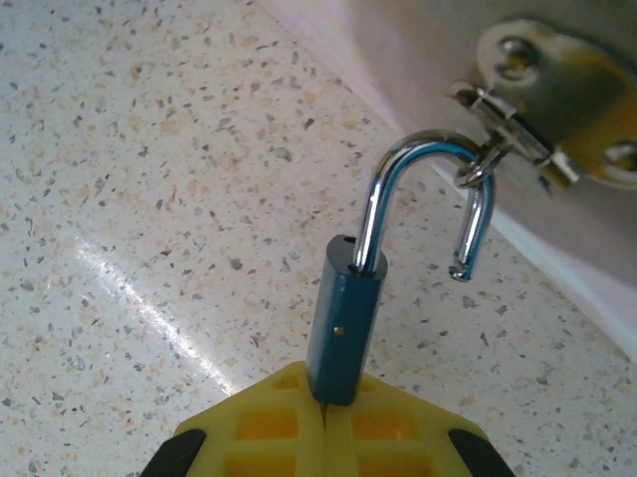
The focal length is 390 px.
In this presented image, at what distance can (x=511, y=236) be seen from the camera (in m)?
0.113

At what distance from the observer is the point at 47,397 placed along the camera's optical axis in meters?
0.127

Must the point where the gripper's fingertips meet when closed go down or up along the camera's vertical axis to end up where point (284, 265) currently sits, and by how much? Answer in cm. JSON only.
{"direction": "up", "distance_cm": 2.7}

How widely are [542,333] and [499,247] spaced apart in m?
0.028

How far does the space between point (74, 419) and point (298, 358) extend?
78 mm

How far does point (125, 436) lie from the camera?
126 mm

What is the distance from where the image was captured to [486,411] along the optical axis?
0.116 meters

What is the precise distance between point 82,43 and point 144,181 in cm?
4.9

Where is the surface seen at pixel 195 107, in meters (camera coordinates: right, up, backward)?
(-0.039, 0.042, -0.120)

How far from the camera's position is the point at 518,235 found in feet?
0.368

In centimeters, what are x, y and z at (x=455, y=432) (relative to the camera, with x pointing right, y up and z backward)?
(2.2, -3.1, -6.2)

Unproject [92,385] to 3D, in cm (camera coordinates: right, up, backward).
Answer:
(-7.4, -4.7, -12.6)

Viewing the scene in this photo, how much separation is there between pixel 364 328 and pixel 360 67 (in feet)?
0.262

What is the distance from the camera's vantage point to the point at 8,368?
0.421 ft

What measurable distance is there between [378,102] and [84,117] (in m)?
0.093

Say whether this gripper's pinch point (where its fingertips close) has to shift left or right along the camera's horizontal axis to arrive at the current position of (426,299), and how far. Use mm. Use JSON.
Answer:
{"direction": "right", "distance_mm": 30}

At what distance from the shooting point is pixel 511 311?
0.115 meters

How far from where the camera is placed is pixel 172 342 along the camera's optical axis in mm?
123

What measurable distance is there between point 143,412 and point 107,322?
0.103 ft

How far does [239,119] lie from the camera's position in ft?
0.391

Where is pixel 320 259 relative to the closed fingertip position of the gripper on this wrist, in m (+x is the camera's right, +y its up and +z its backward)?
(-0.001, 0.029, -0.026)

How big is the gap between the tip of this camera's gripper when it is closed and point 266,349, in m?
0.033
